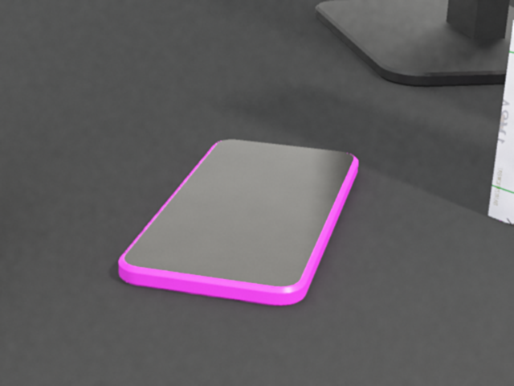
(1) Who's closer to the camera, the surface at (324, 77) or the surface at (203, 241)?
Solution: the surface at (203, 241)
(2) Nearer to camera: the surface at (412, 25), or the surface at (281, 203)?
Solution: the surface at (281, 203)
(3) distance from camera to the phone located at (244, 223)?
Solution: 17.8 in
(4) camera to the surface at (426, 75) distance pls
Solution: 26.6 in
(5) Is the surface at (301, 72) more than 13 in from where the picture was taken?
Solution: yes
(6) What's the as-the-crow-flies distance from the surface at (301, 72) to the surface at (426, 75)?
Solution: 3.3 in
(7) From the surface at (412, 25), how far is the phone located at (244, 223)?
Solution: 15.5 in
